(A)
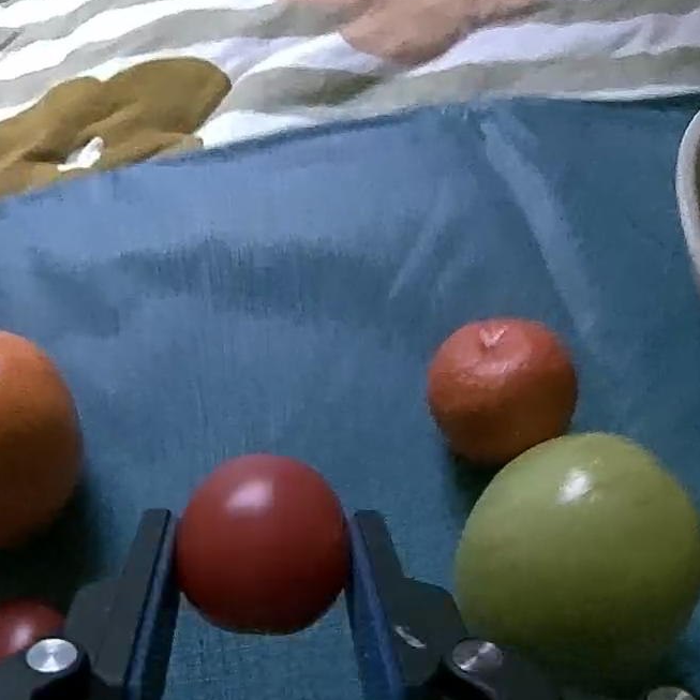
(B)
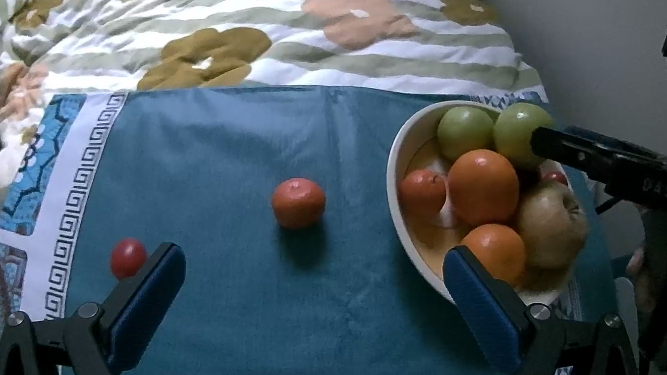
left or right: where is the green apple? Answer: right
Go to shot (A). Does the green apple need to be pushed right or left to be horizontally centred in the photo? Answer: left
